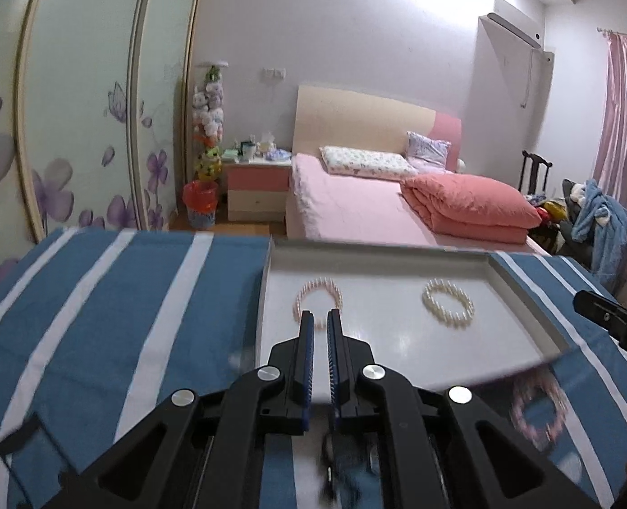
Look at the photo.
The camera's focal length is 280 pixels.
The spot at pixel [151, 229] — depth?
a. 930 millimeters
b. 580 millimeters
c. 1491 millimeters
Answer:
c
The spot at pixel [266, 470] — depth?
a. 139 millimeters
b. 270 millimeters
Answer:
a
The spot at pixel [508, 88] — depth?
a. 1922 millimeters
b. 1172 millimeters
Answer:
a
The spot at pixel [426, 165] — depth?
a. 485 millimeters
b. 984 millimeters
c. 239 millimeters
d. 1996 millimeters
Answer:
d
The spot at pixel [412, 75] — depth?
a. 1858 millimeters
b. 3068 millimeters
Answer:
a
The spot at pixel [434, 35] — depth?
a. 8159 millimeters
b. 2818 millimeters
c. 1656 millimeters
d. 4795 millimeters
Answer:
c
